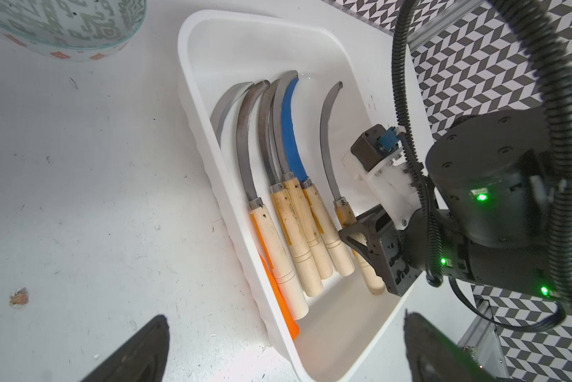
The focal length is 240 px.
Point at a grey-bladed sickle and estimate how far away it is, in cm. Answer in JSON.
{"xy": [325, 142], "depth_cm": 38.6}
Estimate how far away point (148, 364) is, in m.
0.077
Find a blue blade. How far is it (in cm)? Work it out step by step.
Position in the image: (290, 130)
Edge pixels: (288, 85), (297, 177)
Size in pixels = √((297 - 288)² + (177 - 85)²) = 92 px
Actual size ≈ 13.2 cm
Depth = focal length · actual size / size in pixels = 240 · 13.2 / 92 = 34.4 cm
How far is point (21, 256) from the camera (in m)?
0.173
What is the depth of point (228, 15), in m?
0.242
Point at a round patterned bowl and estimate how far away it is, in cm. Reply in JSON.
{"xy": [55, 2], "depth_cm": 20.1}
